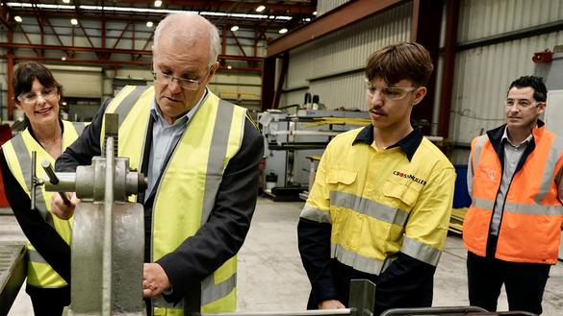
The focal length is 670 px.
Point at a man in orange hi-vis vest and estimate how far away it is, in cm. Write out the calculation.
Location: (515, 203)
Edge pixels: (509, 308), (526, 76)
Span in the image = √((526 - 509)² + (308 - 76)²) = 233 px
Actual span ≈ 100.3 cm
Distance from the camera = focal length × actual span / span in the image = 670 × 100.3 / 233 = 288.4 cm
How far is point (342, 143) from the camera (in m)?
2.19
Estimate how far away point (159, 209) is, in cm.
167.8
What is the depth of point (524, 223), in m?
2.83
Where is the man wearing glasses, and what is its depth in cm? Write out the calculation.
Location: (379, 196)
Edge pixels: (346, 305), (408, 42)
Span in the image = √((408 - 346)² + (305 - 42)²) = 270 px
Actual span ≈ 81.4 cm
Distance from the camera = focal length × actual span / span in the image = 670 × 81.4 / 270 = 202.0 cm
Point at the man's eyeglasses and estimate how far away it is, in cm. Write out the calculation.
Location: (179, 80)
Edge pixels: (153, 78), (203, 80)
Span in the image = √((203 - 153)² + (80 - 78)²) = 50 px
Actual span ≈ 12.5 cm
Distance from the camera = focal length × actual span / span in the image = 670 × 12.5 / 50 = 167.5 cm
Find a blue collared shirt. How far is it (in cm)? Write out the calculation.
Location: (166, 139)
Edge pixels: (144, 199), (205, 88)
Span in the image = √((205 - 144)² + (199 - 88)²) = 127 px
Actual span ≈ 33.2 cm
Distance from the camera = focal length × actual span / span in the image = 670 × 33.2 / 127 = 175.1 cm
